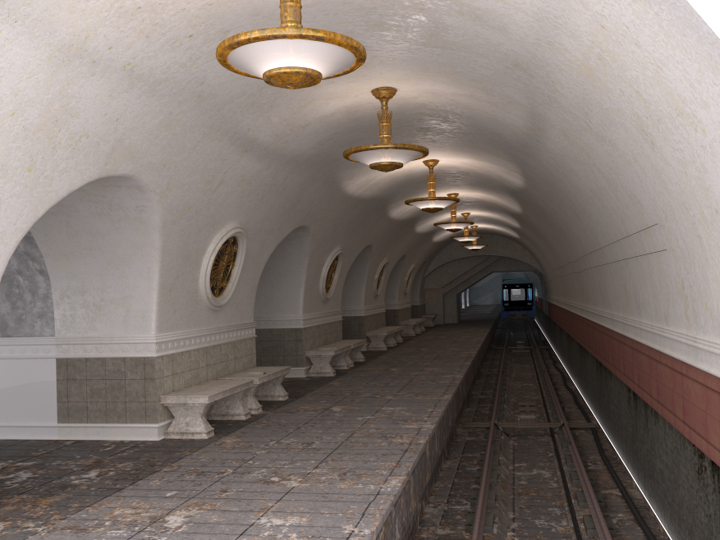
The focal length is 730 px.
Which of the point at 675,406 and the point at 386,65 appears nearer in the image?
the point at 675,406

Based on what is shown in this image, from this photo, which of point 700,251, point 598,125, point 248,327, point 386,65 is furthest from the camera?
point 248,327

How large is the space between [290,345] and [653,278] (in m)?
8.53

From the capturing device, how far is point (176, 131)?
23.8 ft

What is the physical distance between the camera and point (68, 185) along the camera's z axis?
6.35 m

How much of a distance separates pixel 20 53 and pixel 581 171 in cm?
593

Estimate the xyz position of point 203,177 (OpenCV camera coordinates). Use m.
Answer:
(-1.80, -1.06, 8.45)

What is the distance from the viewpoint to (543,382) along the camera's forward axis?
1939 centimetres

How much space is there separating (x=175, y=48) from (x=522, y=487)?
24.1 feet

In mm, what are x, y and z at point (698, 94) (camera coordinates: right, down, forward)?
(1840, -953, 3925)

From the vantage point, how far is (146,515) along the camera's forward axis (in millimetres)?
5580

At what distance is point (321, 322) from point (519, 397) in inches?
229

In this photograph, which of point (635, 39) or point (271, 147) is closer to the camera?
point (635, 39)

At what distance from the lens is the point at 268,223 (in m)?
11.3

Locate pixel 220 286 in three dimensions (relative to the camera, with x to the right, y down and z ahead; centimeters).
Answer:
(-196, 23, 1029)

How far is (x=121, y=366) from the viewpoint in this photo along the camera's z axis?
340 inches

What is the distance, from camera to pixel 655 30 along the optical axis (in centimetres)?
386

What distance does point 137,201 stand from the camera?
7859 millimetres

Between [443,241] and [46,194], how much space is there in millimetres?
24592

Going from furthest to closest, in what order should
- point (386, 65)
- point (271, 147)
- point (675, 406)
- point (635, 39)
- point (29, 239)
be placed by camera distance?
point (271, 147) → point (29, 239) → point (386, 65) → point (675, 406) → point (635, 39)

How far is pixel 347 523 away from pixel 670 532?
425 centimetres

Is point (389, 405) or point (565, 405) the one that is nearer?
point (389, 405)

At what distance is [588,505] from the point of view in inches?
331
